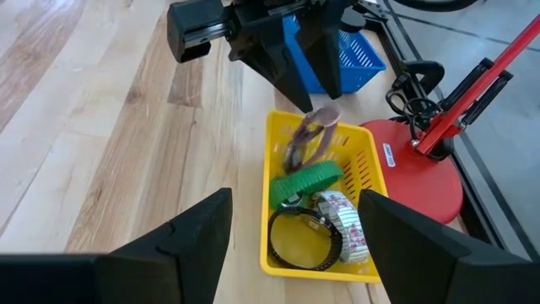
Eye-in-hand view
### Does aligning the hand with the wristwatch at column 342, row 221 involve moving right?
yep

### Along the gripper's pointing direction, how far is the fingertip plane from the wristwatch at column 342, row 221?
0.105 metres

